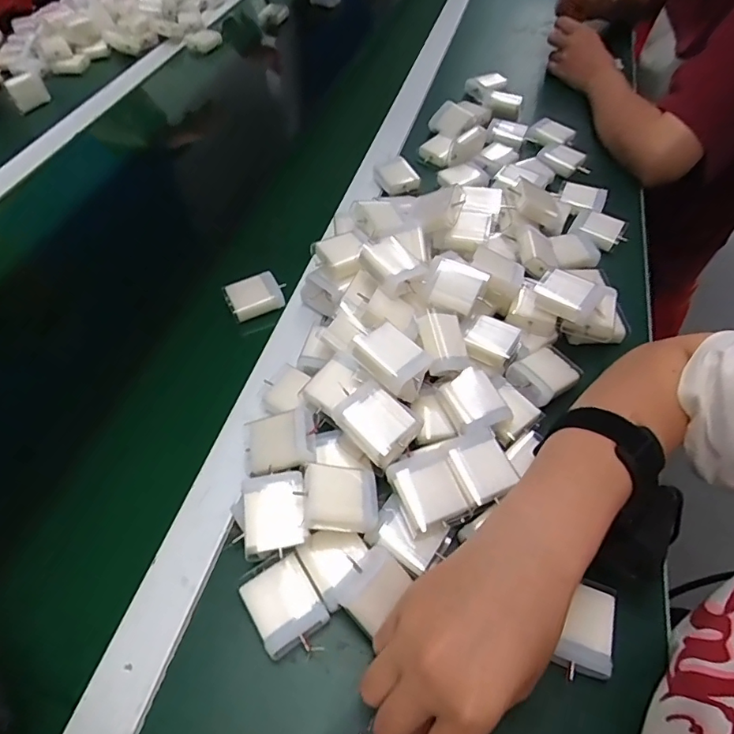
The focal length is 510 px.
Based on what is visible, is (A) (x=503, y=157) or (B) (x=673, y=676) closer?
(B) (x=673, y=676)

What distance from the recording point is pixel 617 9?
2.816 ft

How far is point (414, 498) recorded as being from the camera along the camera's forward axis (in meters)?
0.343

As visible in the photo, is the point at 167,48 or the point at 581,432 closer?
the point at 581,432

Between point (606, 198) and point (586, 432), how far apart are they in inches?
14.90

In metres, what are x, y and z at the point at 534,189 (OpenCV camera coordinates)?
(0.172, -0.182, 0.522)

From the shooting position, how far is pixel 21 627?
3.586 ft

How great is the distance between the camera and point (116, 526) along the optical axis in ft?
4.105

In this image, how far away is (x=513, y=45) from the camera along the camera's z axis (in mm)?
898

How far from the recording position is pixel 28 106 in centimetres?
72.9

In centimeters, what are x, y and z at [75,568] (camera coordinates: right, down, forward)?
(-67.5, 46.7, 117.8)

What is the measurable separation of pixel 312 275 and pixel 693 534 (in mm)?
392

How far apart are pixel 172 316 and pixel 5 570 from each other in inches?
26.52

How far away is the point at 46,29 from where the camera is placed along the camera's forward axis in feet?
2.724

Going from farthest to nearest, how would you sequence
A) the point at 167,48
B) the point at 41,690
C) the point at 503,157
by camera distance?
the point at 167,48
the point at 503,157
the point at 41,690

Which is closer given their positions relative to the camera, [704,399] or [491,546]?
[491,546]

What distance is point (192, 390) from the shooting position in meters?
1.368

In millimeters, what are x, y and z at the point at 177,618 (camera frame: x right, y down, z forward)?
(-123, 163, 331)

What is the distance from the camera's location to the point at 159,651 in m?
0.320

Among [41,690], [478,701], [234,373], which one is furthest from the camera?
[234,373]

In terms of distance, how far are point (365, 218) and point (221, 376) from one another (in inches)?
39.74

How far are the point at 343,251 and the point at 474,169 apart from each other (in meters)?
0.241

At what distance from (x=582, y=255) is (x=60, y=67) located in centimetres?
84.2
